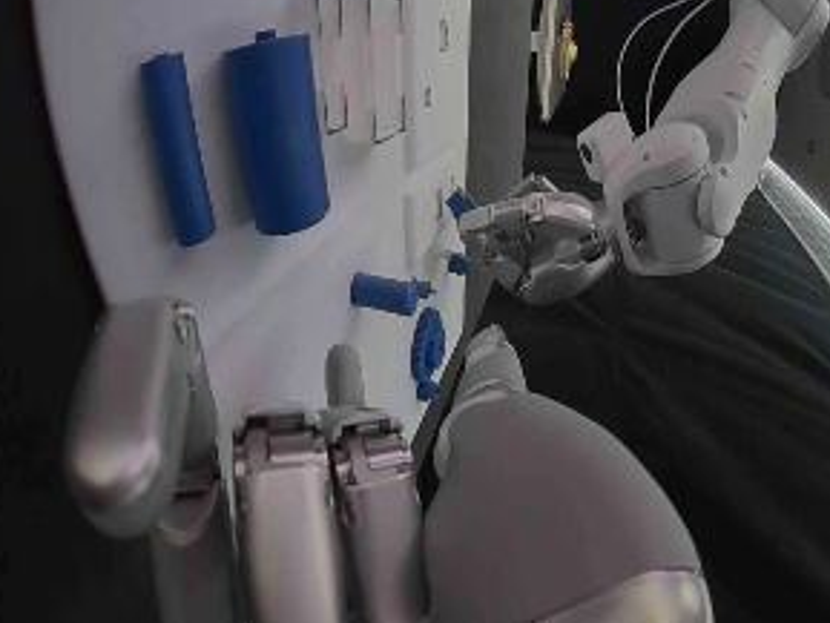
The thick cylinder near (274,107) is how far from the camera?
11.2cm
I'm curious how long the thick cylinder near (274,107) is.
6.0cm
